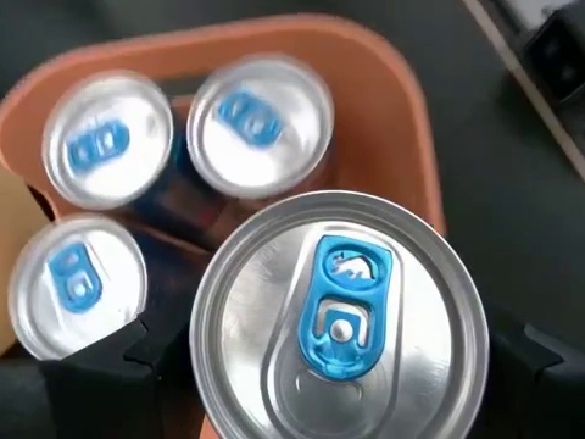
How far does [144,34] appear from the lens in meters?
0.322

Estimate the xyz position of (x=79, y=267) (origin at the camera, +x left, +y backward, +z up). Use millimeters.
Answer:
(77, -139, -17)

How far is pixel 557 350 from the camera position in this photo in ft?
0.214

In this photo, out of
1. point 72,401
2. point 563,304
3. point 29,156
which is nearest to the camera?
point 72,401

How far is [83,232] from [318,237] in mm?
108

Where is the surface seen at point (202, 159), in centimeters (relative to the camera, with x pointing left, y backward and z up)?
(3.3, -14.2, 2.2)

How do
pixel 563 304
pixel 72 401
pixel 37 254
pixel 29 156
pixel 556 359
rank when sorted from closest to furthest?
1. pixel 72 401
2. pixel 556 359
3. pixel 37 254
4. pixel 29 156
5. pixel 563 304

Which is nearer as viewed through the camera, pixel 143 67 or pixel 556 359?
pixel 556 359

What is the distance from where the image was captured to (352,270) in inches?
2.72

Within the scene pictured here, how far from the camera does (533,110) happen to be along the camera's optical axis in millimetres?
271

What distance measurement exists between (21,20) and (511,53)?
0.402m

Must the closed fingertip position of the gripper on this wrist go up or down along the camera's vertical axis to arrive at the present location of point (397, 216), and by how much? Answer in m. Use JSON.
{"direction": "up", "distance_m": 0.021}

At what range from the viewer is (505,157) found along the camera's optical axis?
0.266 metres

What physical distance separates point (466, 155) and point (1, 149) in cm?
26.6

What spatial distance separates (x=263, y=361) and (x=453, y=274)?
0.036m

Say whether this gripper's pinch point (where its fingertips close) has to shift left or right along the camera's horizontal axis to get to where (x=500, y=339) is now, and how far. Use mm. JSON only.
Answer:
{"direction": "right", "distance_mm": 29}

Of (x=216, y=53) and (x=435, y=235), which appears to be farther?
(x=216, y=53)

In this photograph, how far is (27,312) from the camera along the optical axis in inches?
5.43

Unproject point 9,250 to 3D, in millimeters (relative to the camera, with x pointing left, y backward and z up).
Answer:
(156, -211, -17)

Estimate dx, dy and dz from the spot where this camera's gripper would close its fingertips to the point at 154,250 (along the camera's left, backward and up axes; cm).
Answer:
(5.9, -3.6, 0.8)

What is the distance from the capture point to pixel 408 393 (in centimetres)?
6.3

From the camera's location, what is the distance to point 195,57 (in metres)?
0.176

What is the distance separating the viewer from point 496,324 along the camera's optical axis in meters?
0.073

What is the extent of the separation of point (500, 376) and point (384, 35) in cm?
28.5

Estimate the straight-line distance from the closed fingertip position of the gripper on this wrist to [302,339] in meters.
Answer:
0.045
